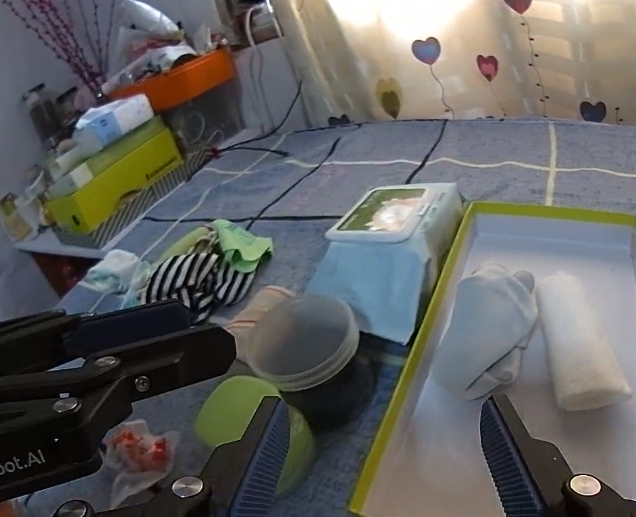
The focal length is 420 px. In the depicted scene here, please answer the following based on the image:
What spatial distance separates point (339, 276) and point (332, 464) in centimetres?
12.4

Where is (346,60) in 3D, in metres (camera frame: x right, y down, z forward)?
(0.041, -0.362, 0.698)

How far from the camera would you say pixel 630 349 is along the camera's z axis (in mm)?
213

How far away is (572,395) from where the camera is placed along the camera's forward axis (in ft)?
0.618

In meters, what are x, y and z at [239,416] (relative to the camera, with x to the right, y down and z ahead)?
(-0.044, 0.082, 0.207)

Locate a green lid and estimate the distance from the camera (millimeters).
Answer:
(228, 404), 216 millimeters

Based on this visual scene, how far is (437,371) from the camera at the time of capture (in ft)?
0.753

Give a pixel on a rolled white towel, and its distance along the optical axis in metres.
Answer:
(578, 347), 0.205 metres

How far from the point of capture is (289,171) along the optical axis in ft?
2.030

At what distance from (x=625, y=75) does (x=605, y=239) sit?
0.415 meters

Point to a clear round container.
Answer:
[306, 341]

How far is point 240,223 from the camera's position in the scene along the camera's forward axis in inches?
20.55

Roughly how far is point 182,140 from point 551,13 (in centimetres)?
77.0

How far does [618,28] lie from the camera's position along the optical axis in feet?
1.447

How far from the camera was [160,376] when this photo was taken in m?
0.123

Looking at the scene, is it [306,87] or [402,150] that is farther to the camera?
[306,87]

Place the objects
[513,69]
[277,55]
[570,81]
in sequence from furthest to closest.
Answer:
[277,55] > [513,69] > [570,81]

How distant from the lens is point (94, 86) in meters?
0.956

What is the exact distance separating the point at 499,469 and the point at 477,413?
0.496 ft

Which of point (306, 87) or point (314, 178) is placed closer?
point (314, 178)
